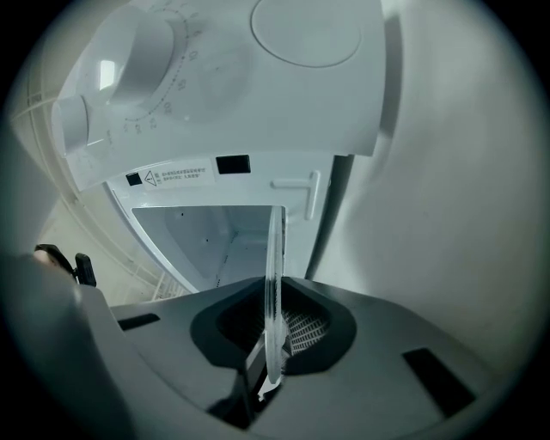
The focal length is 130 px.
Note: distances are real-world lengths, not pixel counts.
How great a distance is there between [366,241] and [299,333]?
8.8cm

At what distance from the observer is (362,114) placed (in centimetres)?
3.4

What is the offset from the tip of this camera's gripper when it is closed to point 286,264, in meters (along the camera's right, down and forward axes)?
(0.019, 0.001, 0.039)

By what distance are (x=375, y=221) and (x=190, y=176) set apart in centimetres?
13.0

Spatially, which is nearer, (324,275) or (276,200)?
(276,200)

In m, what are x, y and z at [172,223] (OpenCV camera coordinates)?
(-0.166, 0.008, 0.176)

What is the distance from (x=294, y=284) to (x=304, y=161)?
0.286 ft

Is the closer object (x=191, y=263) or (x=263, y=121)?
(x=263, y=121)

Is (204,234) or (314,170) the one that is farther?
(204,234)

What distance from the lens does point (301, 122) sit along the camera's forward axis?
0.125ft

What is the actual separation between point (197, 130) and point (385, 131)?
0.09m

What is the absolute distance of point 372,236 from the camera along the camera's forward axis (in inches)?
2.92

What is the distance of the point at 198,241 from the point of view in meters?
0.27

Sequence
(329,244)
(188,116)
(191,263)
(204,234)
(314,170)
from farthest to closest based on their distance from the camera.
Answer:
(204,234)
(191,263)
(329,244)
(314,170)
(188,116)

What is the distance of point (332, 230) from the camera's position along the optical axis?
0.13 m

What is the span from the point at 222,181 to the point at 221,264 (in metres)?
0.32

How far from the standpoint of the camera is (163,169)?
77mm

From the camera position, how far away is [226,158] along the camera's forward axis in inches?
2.98

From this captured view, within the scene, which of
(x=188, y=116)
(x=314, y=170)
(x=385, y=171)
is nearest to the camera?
(x=188, y=116)

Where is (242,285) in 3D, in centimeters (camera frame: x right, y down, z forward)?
(-2.4, 5.0, 8.7)

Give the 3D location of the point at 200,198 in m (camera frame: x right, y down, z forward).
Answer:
(-0.060, -0.015, 0.094)

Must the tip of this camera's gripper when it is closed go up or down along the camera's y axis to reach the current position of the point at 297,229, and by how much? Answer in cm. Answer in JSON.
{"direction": "up", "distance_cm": 4.3}

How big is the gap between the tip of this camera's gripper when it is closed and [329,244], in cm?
7.8

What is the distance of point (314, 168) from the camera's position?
0.08m

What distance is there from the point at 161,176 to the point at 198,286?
24.3 cm

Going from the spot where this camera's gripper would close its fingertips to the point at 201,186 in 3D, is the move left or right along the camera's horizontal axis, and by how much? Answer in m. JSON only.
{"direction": "left", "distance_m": 0.048}

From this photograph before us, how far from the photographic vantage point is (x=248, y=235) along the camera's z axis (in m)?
0.45
